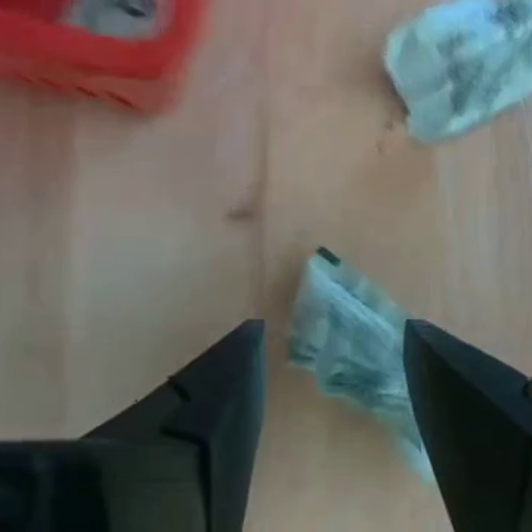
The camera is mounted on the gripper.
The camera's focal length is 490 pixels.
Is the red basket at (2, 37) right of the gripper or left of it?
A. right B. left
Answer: B
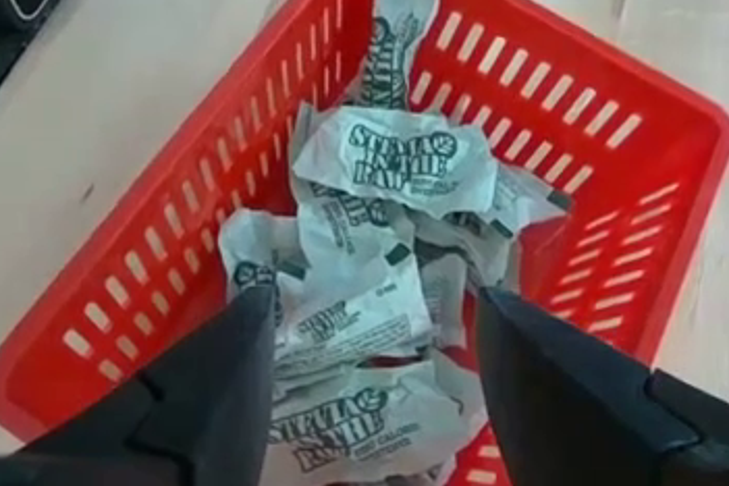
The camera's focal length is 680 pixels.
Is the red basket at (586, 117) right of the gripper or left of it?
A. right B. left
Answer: A
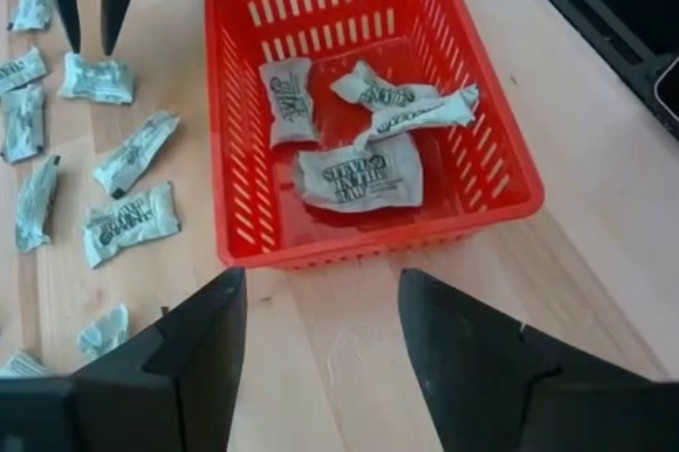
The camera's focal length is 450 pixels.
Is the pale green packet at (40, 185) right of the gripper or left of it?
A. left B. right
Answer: A
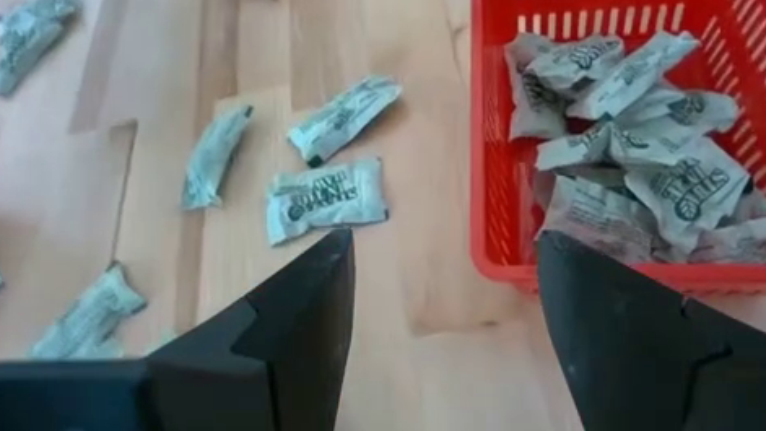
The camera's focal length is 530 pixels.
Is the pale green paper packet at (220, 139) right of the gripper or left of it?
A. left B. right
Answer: A
